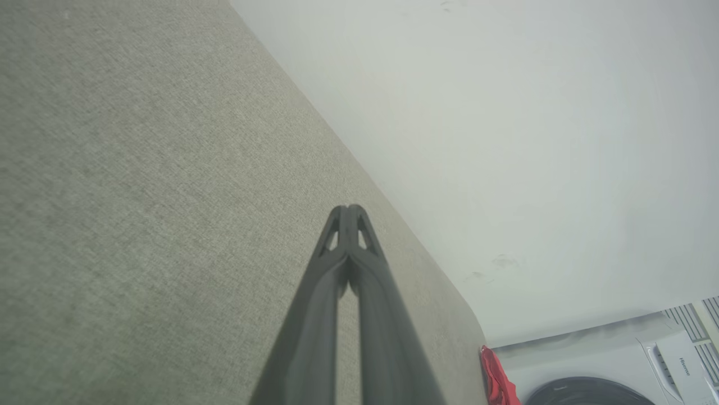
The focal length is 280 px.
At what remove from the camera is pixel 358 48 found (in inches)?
22.03

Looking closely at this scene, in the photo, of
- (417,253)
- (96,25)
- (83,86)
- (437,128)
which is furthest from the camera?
(437,128)

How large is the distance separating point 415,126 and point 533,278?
2.178 feet

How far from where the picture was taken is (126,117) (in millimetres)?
165

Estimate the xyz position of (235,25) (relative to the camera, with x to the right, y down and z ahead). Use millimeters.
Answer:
(-148, -202, 326)

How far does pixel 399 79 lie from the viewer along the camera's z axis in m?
0.585

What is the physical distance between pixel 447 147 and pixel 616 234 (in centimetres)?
57.2

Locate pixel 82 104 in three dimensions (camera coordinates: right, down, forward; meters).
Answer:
(-0.155, -0.050, 0.148)

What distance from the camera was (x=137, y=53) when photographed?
0.191m

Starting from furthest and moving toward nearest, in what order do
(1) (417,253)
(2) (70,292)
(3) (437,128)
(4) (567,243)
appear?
(4) (567,243)
(3) (437,128)
(1) (417,253)
(2) (70,292)

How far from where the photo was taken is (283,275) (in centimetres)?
21.2

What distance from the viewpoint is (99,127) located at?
0.492 ft

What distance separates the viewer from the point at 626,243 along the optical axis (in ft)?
2.508

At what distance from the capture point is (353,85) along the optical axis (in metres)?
0.601

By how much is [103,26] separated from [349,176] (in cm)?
27.5

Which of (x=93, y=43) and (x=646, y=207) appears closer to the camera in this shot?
(x=93, y=43)

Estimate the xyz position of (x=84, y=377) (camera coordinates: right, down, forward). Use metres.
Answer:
(-0.118, 0.080, 0.110)

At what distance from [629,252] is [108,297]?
1.139 metres

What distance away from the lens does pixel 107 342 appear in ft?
0.394

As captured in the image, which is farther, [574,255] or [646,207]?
[574,255]

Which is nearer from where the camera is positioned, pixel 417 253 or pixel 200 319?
pixel 200 319

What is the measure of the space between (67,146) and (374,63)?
53.4cm

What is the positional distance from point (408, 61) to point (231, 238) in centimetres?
51.7
